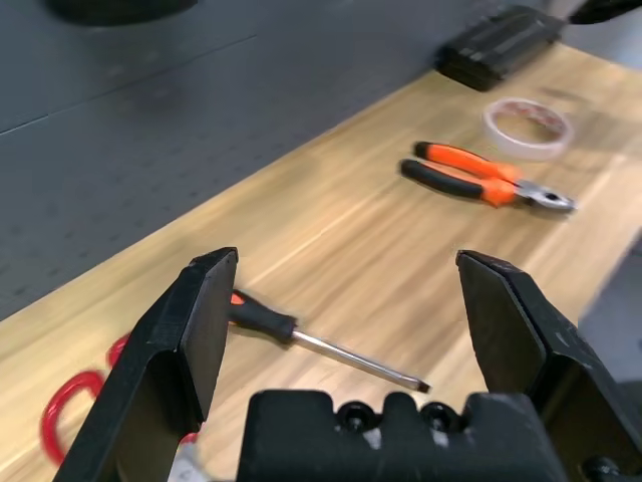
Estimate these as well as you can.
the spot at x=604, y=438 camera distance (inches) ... 2.6
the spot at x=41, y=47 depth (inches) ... 8.2
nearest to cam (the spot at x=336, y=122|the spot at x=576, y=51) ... spot at x=336, y=122
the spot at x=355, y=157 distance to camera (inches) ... 15.8
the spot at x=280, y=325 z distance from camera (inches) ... 10.6
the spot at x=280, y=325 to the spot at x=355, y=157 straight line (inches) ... 8.0
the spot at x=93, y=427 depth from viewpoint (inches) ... 2.5
